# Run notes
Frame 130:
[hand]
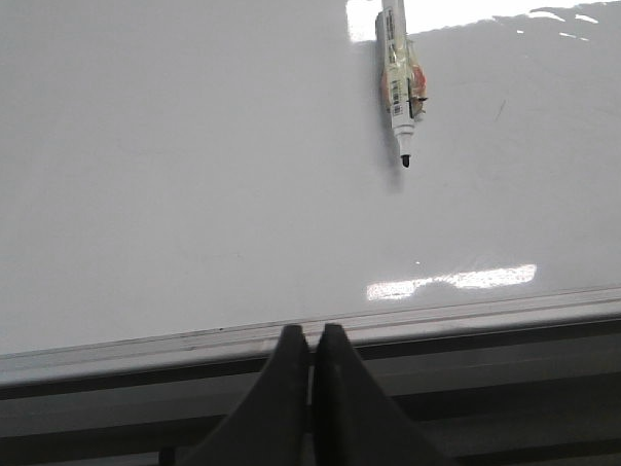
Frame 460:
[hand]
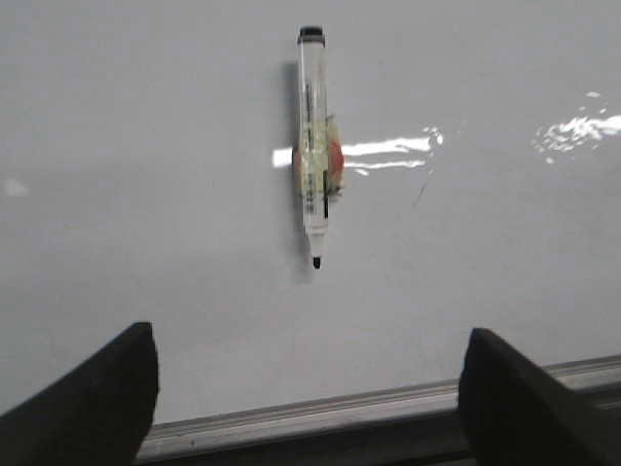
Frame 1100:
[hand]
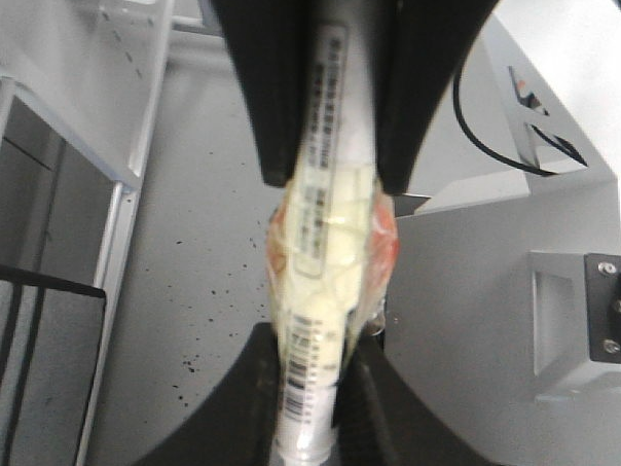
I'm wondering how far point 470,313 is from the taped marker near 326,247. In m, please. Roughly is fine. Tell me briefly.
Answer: Roughly 0.59 m.
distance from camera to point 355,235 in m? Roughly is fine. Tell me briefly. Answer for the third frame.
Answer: Maybe 0.09 m.
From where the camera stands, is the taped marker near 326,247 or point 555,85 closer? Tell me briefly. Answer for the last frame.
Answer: The taped marker near 326,247 is closer to the camera.
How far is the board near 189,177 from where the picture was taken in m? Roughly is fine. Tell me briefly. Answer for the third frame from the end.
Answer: It's roughly 0.34 m from the lens.
